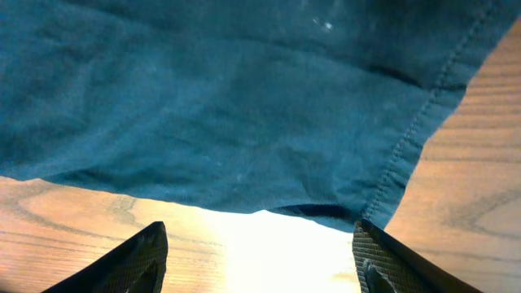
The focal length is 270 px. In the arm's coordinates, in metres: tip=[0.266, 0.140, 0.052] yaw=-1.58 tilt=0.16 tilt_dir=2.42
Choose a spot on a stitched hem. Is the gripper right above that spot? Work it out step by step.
Stitched hem: pixel (407, 155)
Where the gripper would land: (269, 154)
Gap right in the image ~ 0.072 m
Gap up in the image ~ 0.004 m
Image right, in the arm's axes = (cos(yaw), sin(yaw)) = (cos(-1.58), sin(-1.58)) = (-0.009, -1.000)
Image up, in the arm's axes = (-sin(yaw), cos(yaw)) = (1.000, -0.009)
Move = gap right * image right + gap up * image up = 0.072 * (-0.009, -1.000) + 0.004 * (1.000, -0.009) = (0.003, -0.072) m
Goal = tip + move = (0.266, 0.140) + (0.003, -0.072) = (0.269, 0.068) m
Distance to move = sqrt(0.003**2 + (-0.072)**2) = 0.072 m
Lined up (within 0.02 m)? 0.072 >= 0.02, so no
